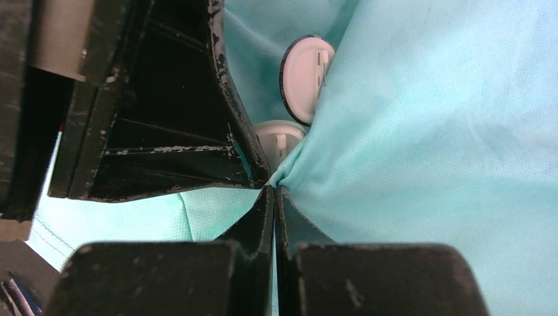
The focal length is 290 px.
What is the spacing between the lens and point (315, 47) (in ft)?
0.459

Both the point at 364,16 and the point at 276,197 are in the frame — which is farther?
the point at 364,16

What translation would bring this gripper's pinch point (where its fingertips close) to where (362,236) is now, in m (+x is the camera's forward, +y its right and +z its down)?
(0.017, 0.052, 0.028)

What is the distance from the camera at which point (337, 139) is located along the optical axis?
159 mm

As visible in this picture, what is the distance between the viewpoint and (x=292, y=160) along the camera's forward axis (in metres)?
0.145

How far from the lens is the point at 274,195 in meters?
0.128

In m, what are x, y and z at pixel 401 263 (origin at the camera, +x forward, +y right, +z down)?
(0.032, 0.014, 0.012)

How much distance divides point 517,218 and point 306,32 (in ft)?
0.540

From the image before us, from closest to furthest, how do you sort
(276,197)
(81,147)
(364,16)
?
(81,147) < (276,197) < (364,16)

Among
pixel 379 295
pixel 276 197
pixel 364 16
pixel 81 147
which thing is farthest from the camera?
pixel 364 16

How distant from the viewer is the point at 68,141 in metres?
0.074

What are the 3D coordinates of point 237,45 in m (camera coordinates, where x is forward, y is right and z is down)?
(0.164, -0.023, -0.065)

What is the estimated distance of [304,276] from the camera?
0.103ft

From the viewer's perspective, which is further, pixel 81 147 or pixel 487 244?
pixel 487 244

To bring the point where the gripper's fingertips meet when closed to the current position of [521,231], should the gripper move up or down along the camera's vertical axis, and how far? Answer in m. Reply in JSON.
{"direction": "down", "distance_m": 0.025}

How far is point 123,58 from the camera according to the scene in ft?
0.204

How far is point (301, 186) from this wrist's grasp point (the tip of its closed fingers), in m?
0.019

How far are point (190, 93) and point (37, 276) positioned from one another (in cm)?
17.8

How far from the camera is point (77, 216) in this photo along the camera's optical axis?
0.173 meters

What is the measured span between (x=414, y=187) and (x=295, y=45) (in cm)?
10.6

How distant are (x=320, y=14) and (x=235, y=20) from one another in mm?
51

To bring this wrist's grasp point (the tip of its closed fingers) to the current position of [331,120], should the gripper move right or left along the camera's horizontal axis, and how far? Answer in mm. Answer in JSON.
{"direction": "right", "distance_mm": 31}

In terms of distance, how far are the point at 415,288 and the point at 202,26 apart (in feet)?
0.235

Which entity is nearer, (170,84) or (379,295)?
(379,295)

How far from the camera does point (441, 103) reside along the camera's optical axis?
0.541 ft

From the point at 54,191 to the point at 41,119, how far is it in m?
0.028

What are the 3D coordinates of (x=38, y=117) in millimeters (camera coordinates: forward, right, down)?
(66, -56, -10)
